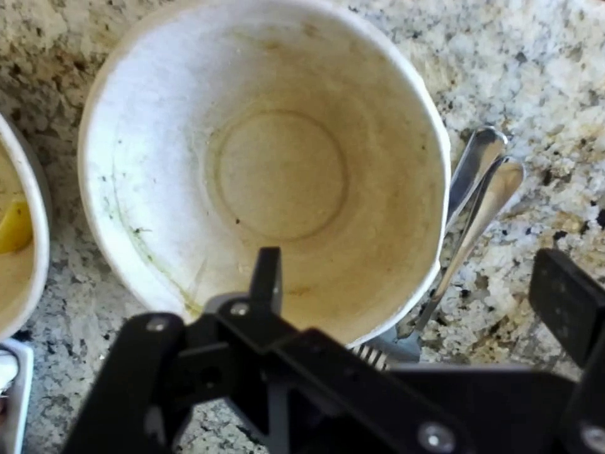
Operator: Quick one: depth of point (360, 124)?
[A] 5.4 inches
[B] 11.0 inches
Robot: [B] 11.0 inches
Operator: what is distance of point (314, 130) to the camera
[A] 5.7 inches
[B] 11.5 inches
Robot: [B] 11.5 inches
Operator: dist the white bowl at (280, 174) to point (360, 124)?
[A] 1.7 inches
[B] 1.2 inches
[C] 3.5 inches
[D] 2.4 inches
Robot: [D] 2.4 inches
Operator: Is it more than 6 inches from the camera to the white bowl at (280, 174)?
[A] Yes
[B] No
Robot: [A] Yes
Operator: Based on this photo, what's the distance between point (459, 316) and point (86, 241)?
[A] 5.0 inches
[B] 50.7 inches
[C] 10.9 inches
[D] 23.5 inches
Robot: [C] 10.9 inches
